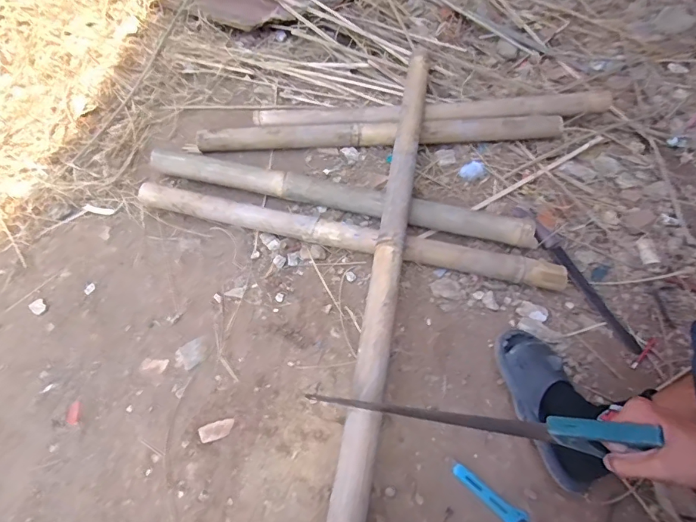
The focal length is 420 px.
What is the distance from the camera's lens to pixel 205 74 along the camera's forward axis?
123.6 cm

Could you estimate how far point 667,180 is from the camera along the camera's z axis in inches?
42.27

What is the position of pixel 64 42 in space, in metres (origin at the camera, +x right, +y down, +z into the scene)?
(-0.823, -0.635, 1.232)

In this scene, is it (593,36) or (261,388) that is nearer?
(261,388)

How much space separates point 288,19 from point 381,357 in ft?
3.498

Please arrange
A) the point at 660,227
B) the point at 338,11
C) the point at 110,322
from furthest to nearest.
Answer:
the point at 338,11 → the point at 660,227 → the point at 110,322

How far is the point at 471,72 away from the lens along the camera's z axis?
1224mm

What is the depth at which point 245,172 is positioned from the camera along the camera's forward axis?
3.337ft

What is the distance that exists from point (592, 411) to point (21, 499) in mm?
996

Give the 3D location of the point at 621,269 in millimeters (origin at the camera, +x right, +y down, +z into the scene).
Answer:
(619, 20, 960)

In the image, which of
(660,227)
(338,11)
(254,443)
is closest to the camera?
(254,443)

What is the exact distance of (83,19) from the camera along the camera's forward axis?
49.48 inches

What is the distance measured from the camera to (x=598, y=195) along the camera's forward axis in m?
1.075

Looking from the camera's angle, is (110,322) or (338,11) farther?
(338,11)

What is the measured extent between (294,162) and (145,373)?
60.7 centimetres

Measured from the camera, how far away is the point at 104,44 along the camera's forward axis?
123.1 centimetres

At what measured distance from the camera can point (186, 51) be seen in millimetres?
1241

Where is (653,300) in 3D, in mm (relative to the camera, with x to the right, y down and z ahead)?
(661, 86, 919)

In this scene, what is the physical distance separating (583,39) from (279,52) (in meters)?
0.958

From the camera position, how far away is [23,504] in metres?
0.722

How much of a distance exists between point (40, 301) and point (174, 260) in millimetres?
285

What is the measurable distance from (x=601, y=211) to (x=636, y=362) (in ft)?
1.230

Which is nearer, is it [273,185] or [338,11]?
[273,185]
